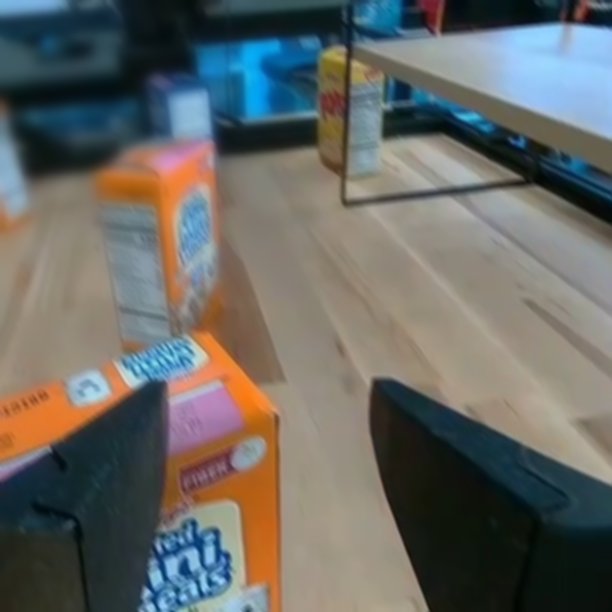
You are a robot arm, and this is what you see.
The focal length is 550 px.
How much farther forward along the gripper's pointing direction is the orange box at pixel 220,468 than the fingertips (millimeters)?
13 millimetres.
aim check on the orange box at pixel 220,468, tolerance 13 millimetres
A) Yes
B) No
B
